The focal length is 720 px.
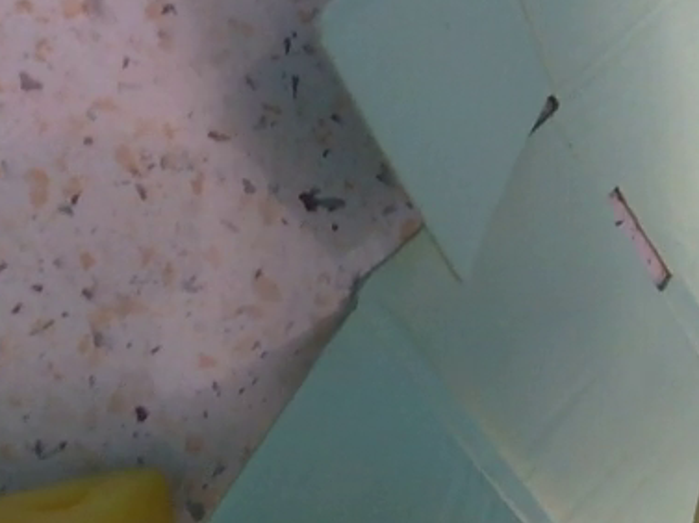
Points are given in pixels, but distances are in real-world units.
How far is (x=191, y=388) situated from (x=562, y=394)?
58 mm

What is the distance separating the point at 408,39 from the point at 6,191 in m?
0.051

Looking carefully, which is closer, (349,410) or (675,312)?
(349,410)

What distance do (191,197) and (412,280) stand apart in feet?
0.109

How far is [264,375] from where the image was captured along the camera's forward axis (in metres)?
0.099

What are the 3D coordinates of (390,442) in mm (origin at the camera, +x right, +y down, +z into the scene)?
(6, 25, 102)

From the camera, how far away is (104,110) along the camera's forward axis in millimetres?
92

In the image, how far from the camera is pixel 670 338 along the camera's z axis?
123 mm

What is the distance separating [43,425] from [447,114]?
0.062m

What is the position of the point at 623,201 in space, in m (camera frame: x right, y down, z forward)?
(0.047, -0.010, 0.118)

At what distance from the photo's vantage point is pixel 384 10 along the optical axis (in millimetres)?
79

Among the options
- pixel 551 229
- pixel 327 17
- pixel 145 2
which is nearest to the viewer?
pixel 327 17

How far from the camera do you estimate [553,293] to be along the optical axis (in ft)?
0.374

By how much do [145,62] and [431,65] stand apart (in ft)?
0.119

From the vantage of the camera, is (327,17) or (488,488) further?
(488,488)

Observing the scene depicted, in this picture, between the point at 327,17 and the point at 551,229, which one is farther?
the point at 551,229

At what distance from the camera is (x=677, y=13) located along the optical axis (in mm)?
120

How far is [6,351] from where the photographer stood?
0.090 meters

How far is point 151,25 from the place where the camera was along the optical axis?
0.093 m

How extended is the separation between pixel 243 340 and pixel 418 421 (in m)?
0.028

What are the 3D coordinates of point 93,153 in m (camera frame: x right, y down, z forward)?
(-0.031, -0.013, 0.092)

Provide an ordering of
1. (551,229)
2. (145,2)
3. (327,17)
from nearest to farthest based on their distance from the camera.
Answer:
(327,17)
(145,2)
(551,229)

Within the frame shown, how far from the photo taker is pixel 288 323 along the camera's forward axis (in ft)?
0.328
